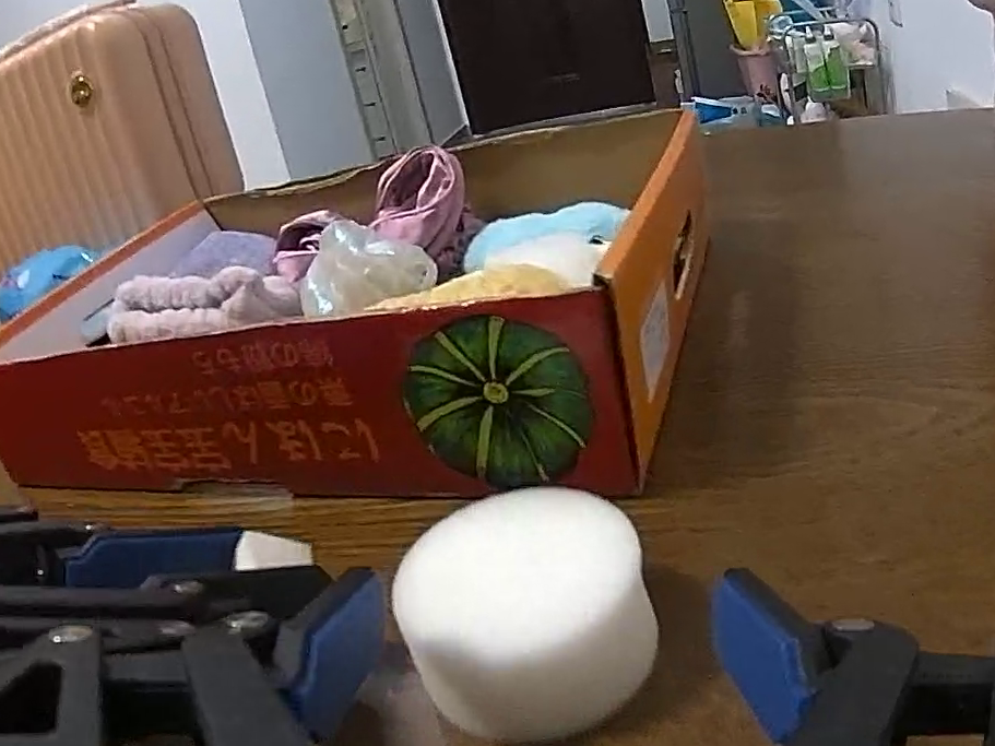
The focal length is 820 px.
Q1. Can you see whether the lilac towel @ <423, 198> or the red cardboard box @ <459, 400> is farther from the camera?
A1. I'd go with the lilac towel.

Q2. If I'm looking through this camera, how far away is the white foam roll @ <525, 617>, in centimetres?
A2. 16.6 centimetres or so.

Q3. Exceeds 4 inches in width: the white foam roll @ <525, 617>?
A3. Nope.

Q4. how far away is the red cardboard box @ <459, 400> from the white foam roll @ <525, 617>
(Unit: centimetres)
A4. Roughly 9.0 centimetres in a straight line.

